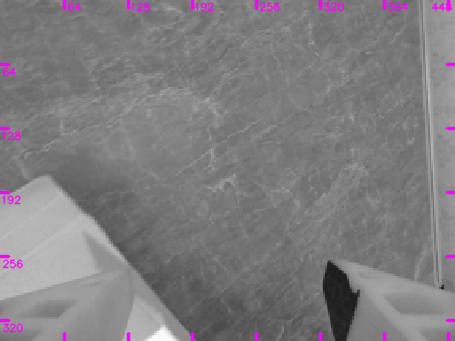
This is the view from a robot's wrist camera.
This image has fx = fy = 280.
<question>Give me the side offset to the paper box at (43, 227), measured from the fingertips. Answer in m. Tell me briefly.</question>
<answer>Approximately 0.096 meters to the left.</answer>
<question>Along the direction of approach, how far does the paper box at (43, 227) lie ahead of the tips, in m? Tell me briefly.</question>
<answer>Approximately 0.046 meters.</answer>
